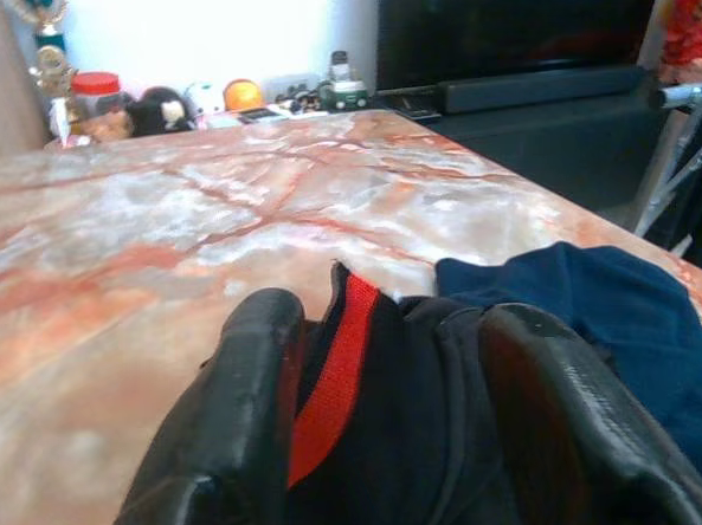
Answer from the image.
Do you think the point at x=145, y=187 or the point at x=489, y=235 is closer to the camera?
The point at x=489, y=235
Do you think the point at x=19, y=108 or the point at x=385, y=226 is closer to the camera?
The point at x=385, y=226
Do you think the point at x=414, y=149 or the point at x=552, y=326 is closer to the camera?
The point at x=552, y=326
